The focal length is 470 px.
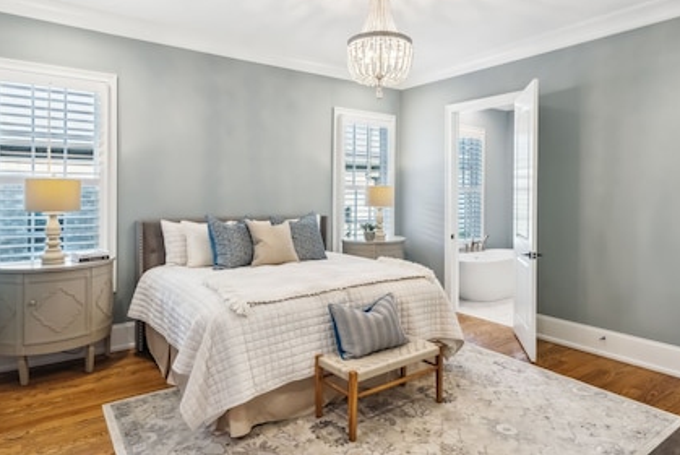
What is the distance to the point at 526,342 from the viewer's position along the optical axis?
387 centimetres

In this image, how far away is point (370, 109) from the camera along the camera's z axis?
5.52 metres

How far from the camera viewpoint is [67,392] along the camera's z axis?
321 cm

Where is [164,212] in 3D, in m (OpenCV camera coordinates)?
(-1.56, -0.15, 4.20)

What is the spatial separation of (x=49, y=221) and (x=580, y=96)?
4328 millimetres

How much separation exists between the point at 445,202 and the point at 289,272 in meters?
2.34

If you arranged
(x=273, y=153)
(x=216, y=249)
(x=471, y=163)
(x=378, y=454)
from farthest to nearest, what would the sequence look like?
(x=471, y=163), (x=273, y=153), (x=216, y=249), (x=378, y=454)

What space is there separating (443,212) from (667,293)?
2274 mm

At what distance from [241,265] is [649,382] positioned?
3.15 meters

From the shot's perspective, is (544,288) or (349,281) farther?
(544,288)

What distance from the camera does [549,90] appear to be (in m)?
4.15

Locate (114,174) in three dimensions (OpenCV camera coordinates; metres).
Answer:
(-1.86, -0.44, 3.89)

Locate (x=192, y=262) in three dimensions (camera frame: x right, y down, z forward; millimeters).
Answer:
(-1207, 277, 3882)

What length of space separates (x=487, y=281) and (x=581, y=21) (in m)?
3.11

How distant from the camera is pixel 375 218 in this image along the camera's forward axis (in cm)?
549

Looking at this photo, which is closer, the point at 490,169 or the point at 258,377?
the point at 258,377

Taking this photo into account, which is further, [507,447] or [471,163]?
[471,163]

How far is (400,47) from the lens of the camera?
8.95ft

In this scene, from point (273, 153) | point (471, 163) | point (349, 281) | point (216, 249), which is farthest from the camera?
point (471, 163)

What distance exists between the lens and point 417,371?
312 centimetres

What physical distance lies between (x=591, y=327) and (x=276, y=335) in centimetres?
280

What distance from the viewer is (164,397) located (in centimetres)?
312

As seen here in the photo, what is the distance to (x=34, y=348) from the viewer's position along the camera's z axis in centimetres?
327
